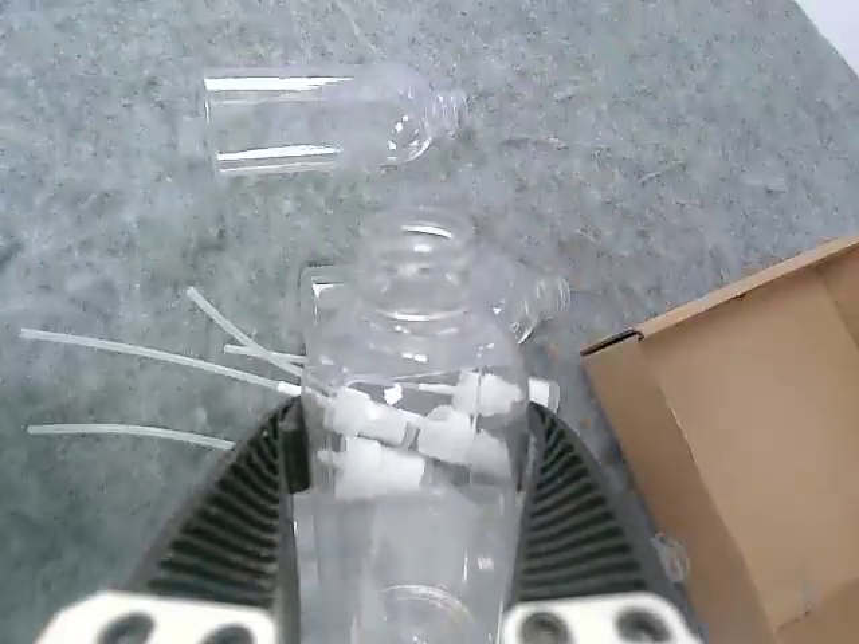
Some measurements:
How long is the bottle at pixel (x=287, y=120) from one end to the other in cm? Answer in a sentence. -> The physical length of the bottle at pixel (x=287, y=120) comes to roughly 12.3 cm.
